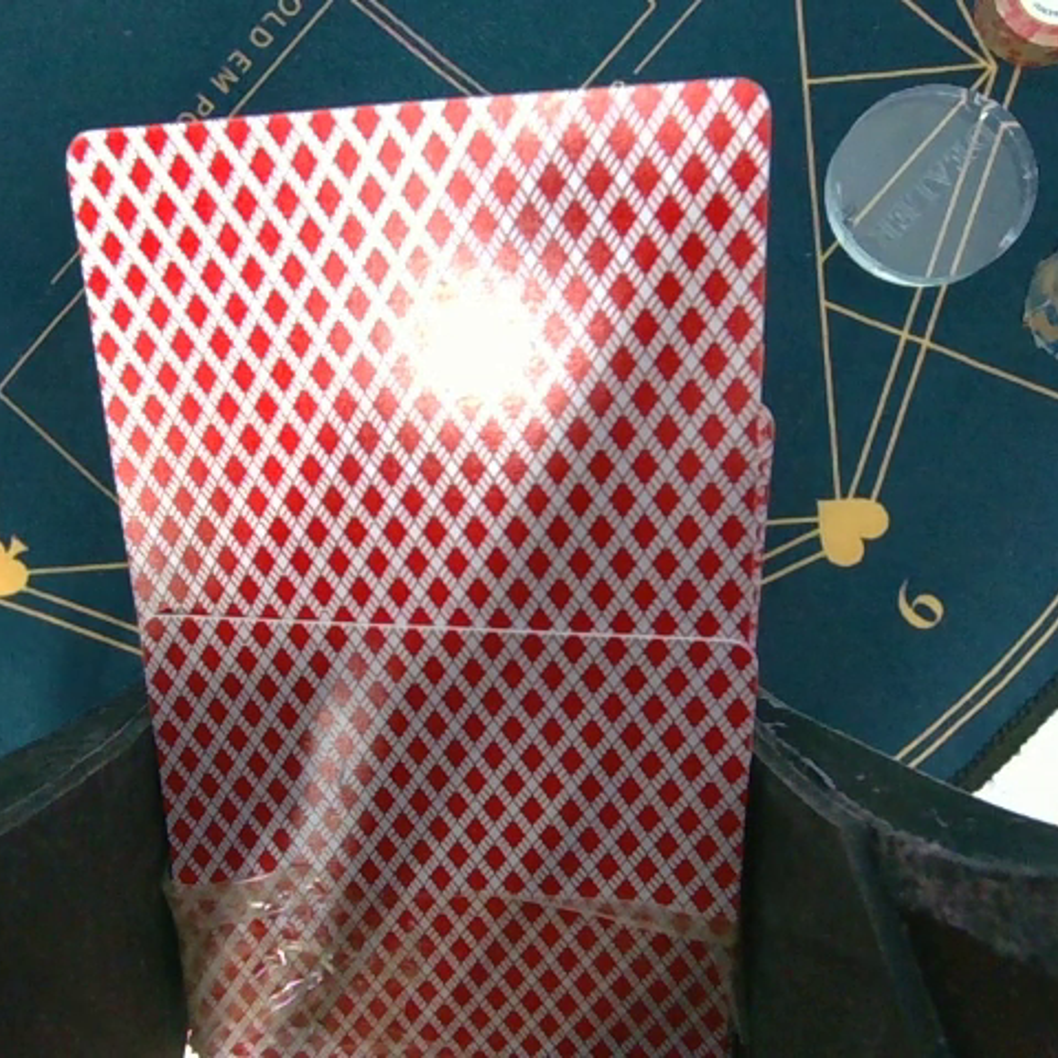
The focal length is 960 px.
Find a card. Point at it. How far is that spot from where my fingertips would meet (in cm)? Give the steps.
Where the fingertips would meet: pixel (444, 657), depth ~ 14.9 cm
Card: pixel (430, 292), depth ~ 8.6 cm
Ahead = object depth - fingertip depth = 8.6 - 14.9 = -6.3 cm
Right of the fingertips ~ -0.1 cm
Down from the fingertips ~ -4.1 cm
Total distance = sqrt(ahead**2 + right**2 + down**2) = sqrt((-6.3)**2 + (-0.1)**2 + (-4.1)**2) = 7.5 cm
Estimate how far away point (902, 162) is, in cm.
30.7
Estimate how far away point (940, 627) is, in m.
0.30
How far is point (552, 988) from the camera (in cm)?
10.2
